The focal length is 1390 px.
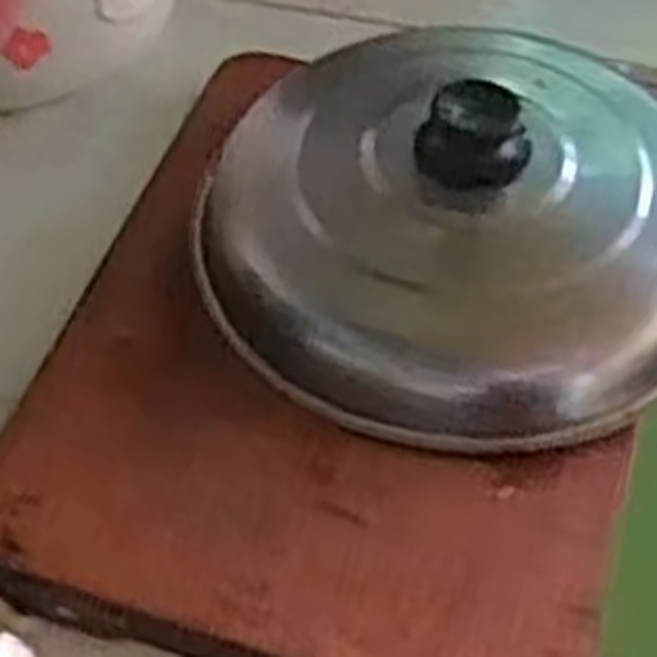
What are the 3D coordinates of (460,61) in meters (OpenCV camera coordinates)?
(0.072, -0.146, 0.768)

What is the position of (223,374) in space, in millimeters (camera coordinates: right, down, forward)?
(-51, 22, 668)

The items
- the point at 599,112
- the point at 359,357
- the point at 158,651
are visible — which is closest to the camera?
the point at 158,651

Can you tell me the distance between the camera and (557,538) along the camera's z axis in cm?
63.3

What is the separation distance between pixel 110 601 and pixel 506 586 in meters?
0.170

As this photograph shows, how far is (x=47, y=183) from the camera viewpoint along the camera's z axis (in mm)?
783

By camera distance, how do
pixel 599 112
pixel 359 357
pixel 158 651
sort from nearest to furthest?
pixel 158 651 < pixel 359 357 < pixel 599 112

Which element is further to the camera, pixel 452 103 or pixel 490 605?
pixel 452 103

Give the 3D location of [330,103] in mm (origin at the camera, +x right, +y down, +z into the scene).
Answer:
(1, -125, 772)

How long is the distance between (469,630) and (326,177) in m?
0.235

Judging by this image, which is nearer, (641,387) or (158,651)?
(158,651)

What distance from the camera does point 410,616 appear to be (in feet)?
1.966

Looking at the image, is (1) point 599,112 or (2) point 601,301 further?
(1) point 599,112

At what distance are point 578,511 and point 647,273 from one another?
0.119 metres

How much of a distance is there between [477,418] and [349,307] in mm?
78

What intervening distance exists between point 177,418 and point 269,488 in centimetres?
5.8

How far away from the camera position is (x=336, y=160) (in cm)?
71.6

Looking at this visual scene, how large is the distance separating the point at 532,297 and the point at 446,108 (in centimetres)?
10.3

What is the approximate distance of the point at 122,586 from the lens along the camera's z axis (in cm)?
59.1

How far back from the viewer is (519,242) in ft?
2.226

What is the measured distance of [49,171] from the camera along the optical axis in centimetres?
78.8

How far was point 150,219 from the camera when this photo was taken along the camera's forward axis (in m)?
0.736

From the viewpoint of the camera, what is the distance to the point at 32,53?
2.584 ft
